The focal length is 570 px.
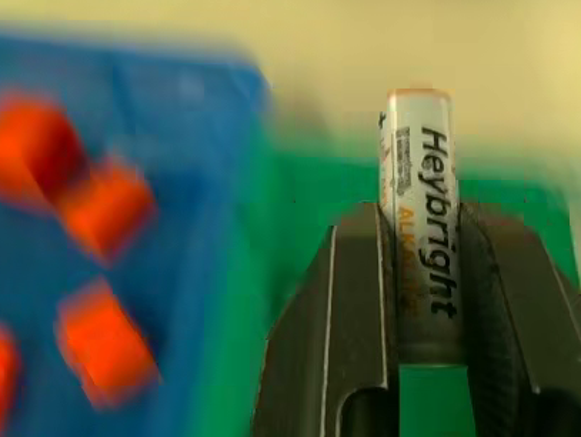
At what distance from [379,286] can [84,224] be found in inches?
6.91

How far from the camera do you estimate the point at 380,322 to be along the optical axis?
0.209 feet

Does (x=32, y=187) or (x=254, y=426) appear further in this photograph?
(x=32, y=187)

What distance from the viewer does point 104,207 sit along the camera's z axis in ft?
0.73

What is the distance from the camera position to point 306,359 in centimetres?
6.2

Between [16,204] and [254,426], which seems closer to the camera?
[254,426]

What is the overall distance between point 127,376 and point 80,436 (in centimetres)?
2.4

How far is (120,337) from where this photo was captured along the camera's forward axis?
7.79 inches

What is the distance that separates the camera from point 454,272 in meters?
0.08

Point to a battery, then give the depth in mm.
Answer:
[421,213], 86 mm

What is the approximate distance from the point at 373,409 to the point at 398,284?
2.6 centimetres

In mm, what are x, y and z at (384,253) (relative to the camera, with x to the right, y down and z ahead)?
(13, 5, 76)

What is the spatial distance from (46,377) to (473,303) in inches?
6.81

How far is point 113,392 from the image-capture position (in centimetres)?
19.6

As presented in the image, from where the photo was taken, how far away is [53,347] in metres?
0.21

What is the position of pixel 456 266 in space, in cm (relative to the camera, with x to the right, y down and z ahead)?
(2.4, 0.7, 8.2)

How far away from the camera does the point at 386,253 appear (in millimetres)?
76

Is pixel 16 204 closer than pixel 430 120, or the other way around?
pixel 430 120
